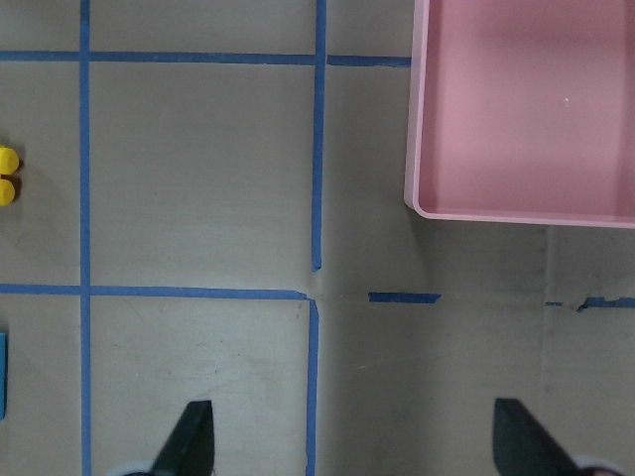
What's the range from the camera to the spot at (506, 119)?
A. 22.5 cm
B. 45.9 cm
B

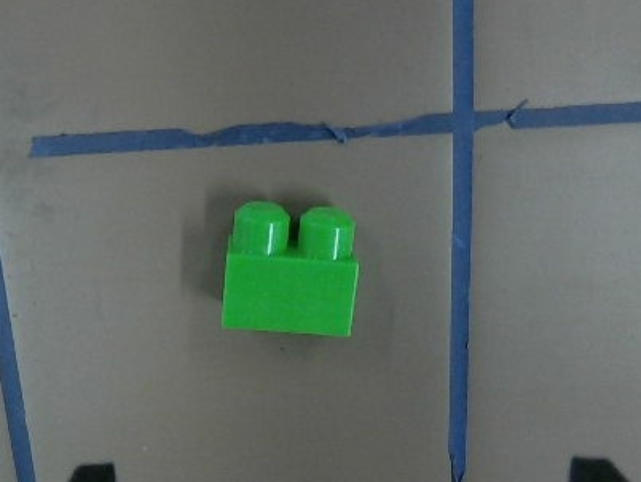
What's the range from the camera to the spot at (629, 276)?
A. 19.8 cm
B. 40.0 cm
B

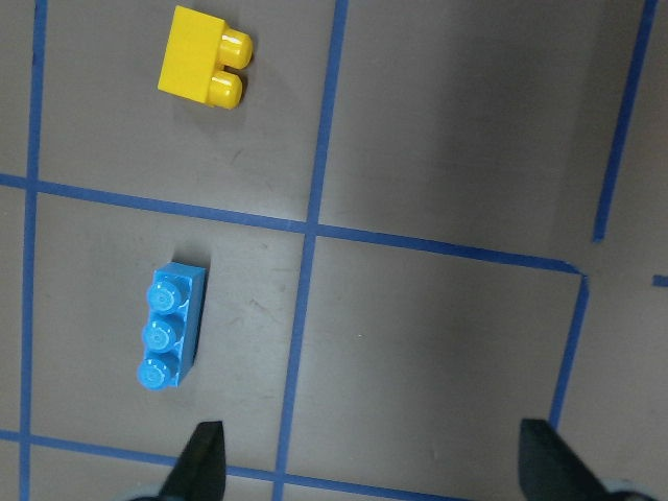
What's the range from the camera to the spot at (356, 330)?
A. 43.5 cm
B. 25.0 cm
A

